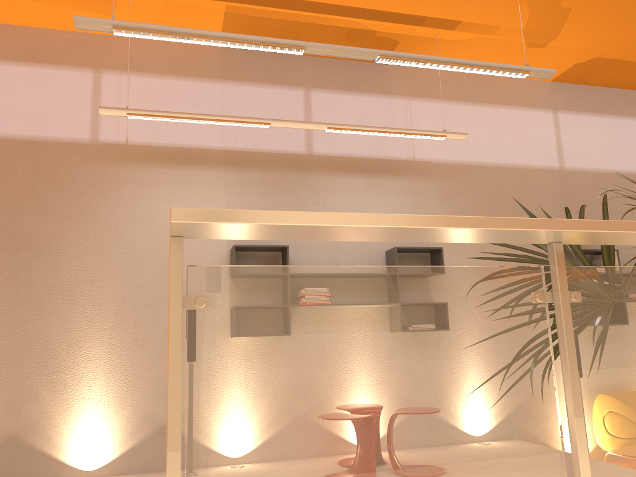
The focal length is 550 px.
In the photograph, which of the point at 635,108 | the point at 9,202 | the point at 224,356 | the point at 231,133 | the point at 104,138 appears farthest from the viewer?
the point at 635,108

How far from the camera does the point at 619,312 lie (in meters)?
1.54

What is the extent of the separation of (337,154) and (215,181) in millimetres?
1241

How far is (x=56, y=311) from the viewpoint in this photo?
14.8 feet

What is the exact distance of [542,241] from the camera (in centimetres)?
147

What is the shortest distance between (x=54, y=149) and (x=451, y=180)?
150 inches

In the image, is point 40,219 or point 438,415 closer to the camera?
point 438,415

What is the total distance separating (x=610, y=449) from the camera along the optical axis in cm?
145

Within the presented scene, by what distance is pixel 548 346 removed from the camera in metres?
1.46

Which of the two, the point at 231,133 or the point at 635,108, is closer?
the point at 231,133

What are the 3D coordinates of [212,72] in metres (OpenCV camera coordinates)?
(-1.01, -1.59, 5.28)

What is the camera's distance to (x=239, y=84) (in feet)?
17.5

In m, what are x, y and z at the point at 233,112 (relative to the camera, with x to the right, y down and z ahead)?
(-0.81, -1.21, 5.26)

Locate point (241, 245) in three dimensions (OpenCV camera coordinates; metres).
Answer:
(-0.66, 0.06, 4.78)

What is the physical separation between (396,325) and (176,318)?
0.53 metres

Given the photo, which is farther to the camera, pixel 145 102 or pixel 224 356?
pixel 145 102

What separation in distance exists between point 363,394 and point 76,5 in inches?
181

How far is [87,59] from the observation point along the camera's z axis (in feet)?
16.4

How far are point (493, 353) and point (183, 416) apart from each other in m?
3.77

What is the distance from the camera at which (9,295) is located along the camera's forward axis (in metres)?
4.46

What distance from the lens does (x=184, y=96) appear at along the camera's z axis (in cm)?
516

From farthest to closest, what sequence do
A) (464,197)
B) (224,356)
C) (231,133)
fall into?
(464,197) → (231,133) → (224,356)

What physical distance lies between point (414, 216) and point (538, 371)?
0.58 meters
